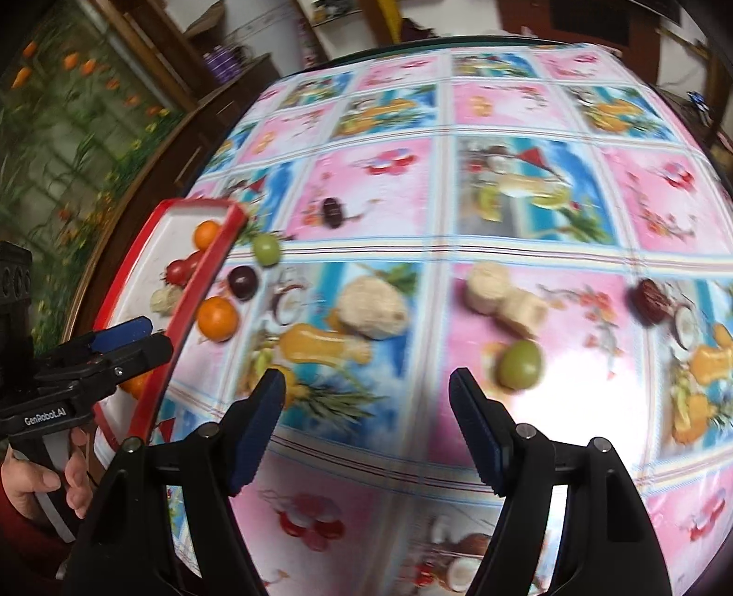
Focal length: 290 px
- how far is the green fruit at (519, 363) from the spot at (134, 212) in real life
(Unit: centimetres)
- 118.9 centimetres
- how far is the spot at (480, 311) from the spot at (128, 269) in real life
(Unit: centimetres)
- 43.4 centimetres
- how far is the spot at (257, 441) from the spot at (525, 271) in real life
(Unit: centimetres)
- 16.9 centimetres
